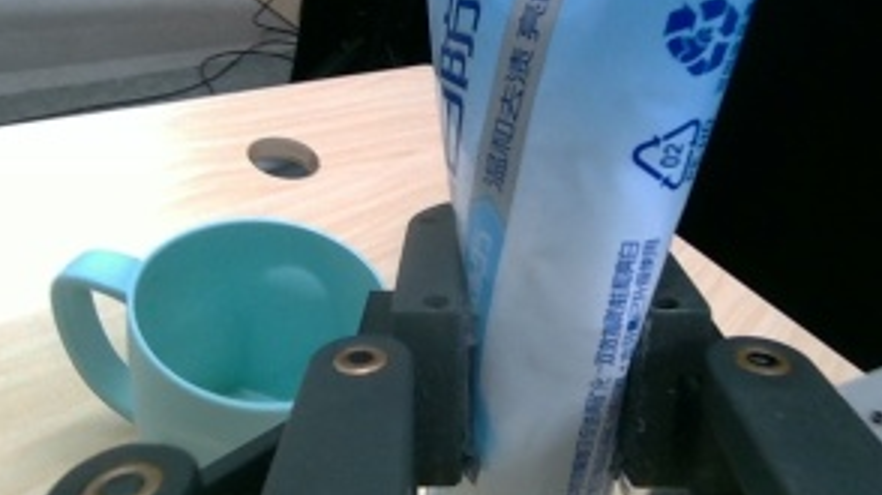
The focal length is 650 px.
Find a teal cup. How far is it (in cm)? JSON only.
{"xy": [247, 292], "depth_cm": 26.5}
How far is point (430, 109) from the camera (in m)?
0.582
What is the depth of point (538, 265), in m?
0.073
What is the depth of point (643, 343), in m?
0.078
